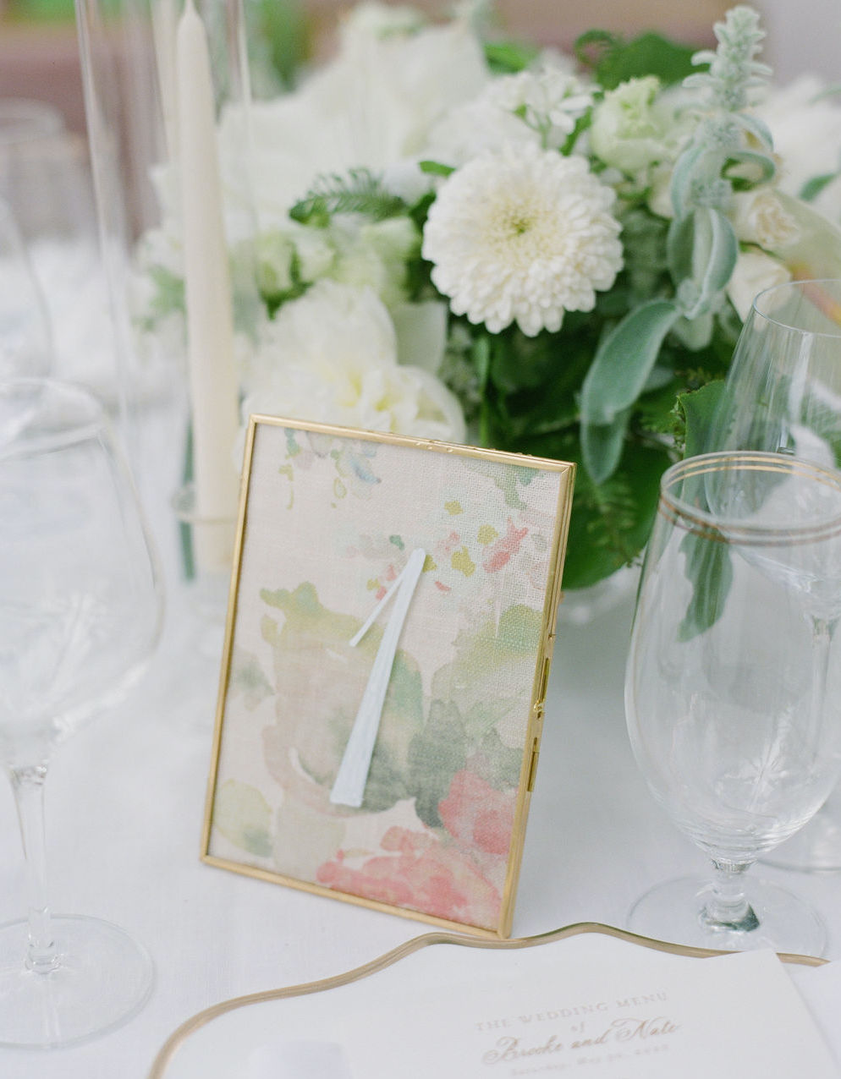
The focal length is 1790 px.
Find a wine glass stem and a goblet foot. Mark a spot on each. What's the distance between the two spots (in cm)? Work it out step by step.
Wine glass stem: pixel (35, 864), depth ≈ 64.1 cm
Goblet foot: pixel (754, 930), depth ≈ 66.1 cm
Gap in the image plane ≈ 26.2 cm
Depth gap = 66.1 - 64.1 = 2.0 cm
Distance = √(gap in the image plane² + depth gap²) = √(26.2² + 2.0²) = 26.3 cm
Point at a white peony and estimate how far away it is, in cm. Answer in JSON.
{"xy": [347, 369], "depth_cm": 75.0}
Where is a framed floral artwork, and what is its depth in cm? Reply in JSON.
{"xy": [387, 667], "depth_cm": 67.1}
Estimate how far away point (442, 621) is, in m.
0.66
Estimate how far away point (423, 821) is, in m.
0.67
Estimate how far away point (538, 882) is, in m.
0.69
